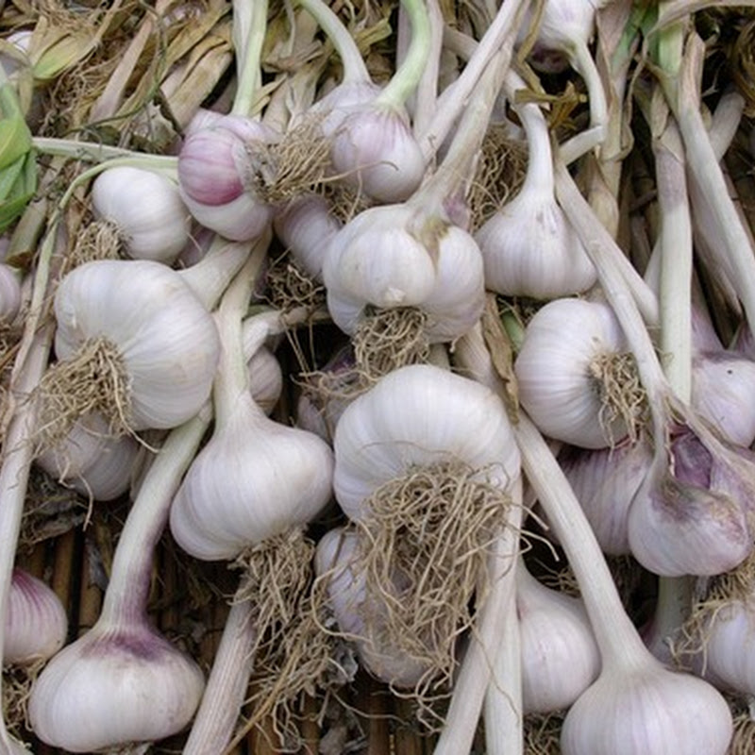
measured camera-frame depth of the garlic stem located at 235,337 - 20.6 inches
